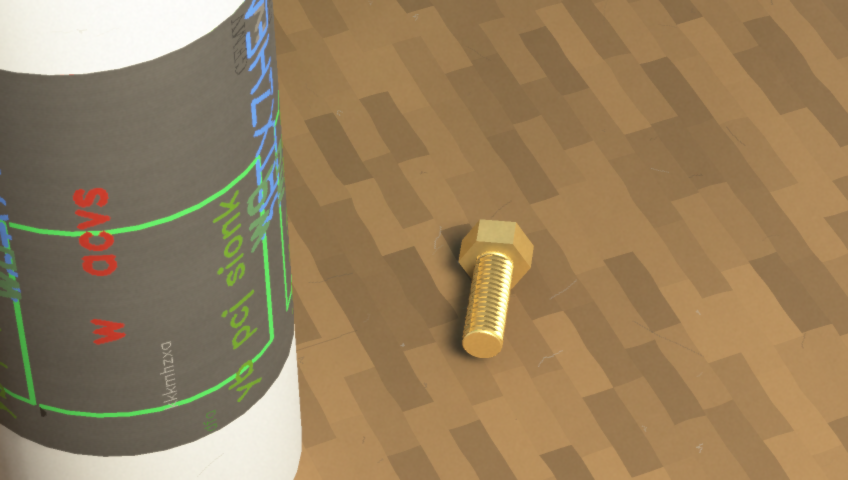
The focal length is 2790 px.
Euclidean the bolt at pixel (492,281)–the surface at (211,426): 10 cm.
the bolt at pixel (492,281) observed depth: 68 cm.
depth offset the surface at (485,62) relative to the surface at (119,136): 22 cm.
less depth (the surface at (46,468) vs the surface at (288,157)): The surface at (46,468).
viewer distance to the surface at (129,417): 60 cm.
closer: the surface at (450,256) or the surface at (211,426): The surface at (211,426).
